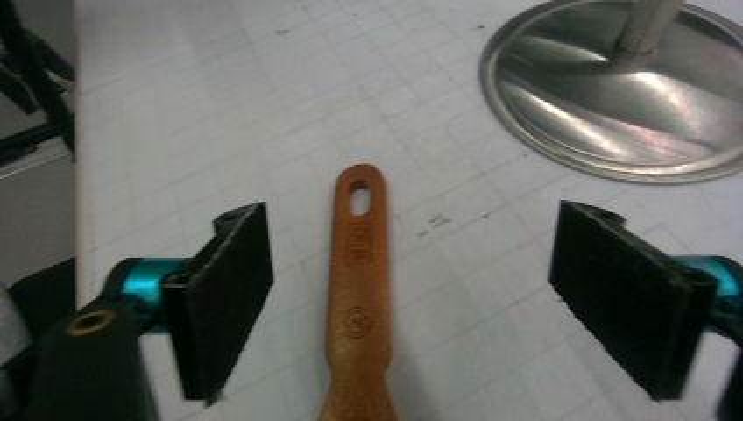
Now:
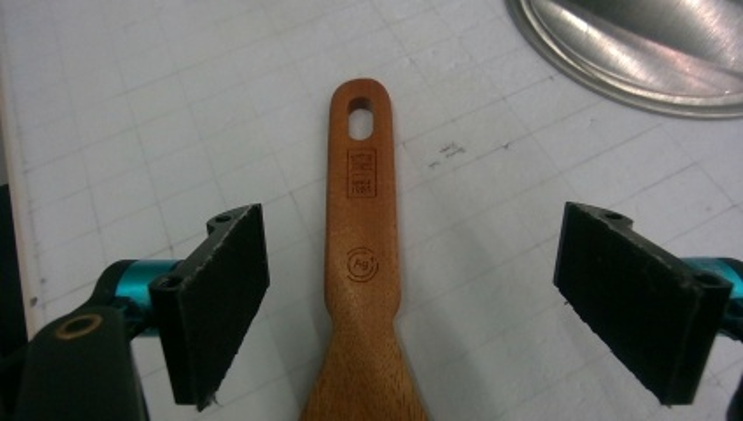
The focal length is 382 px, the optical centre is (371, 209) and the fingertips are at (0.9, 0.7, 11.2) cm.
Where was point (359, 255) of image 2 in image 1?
[355, 314]
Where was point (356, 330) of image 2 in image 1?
[352, 381]
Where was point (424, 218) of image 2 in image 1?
[414, 281]
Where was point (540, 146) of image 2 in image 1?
[517, 214]
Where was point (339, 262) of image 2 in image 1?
[338, 320]
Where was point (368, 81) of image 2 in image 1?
[366, 166]
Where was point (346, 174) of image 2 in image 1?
[346, 244]
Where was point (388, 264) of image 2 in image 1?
[380, 321]
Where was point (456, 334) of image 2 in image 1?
[442, 386]
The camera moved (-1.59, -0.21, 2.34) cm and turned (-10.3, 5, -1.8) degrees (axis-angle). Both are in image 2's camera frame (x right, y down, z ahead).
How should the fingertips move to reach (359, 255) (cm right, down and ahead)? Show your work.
Match in image 1: (355, 314)
Lens distortion: small
With the camera's turn undone = (355, 314) rotated by (10.3, -5, 1.8) degrees = (320, 242)
Shift in x = 320 - 359 = -39 px
Pixels from centre = 320 - 371 = -51 px
Depth = (focal length × move right - pixels from centre × move ahead) / shift = (382 × (-1.59) - (-51) × 2.34) / (-39) = (-607.38 - (-119.34)) / (-39) = -488.04 / (-39) = 12.5 cm
Right of the camera = (x - centre x) × depth / focal length = (359 - 371) × 12.5 / 382 = -0.4 cm
Down from the camera = (y - centre y) × depth / focal length = (255 - 209) × 12.5 / 382 = 1.5 cm
Offset = (right, down, depth) - fingertips = (-0.4, 1.5, 12.5) - (0.9, 0.7, 11.2) = (-1.3, 0.8, 1.3) cm
Is that point where the fingertips would close? maybe
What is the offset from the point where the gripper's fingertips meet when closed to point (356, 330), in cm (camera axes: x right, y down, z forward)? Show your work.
Match in image 1: (352, 381)
Lens distortion: small
With the camera's turn undone = (352, 381) rotated by (10.3, -5, 1.8) degrees = (316, 304)
Shift in x = 316 - 356 = -40 px
Pixels from centre = 316 - 371 = -55 px
Depth = (focal length × move right - pixels from centre × move ahead) / shift = (382 × (-1.59) - (-55) × 2.34) / (-40) = (-607.38 - (-128.7)) / (-40) = -478.68 / (-40) = 12.0 cm
Right of the camera = (x - centre x) × depth / focal length = (356 - 371) × 12.0 / 382 = -0.5 cm
Down from the camera = (y - centre y) × depth / focal length = (330 - 209) × 12.0 / 382 = 3.8 cm
Offset = (right, down, depth) - fingertips = (-0.5, 3.8, 12.0) - (0.9, 0.7, 11.2) = (-1.4, 3.1, 0.8) cm
Is that point where the fingertips would close? no
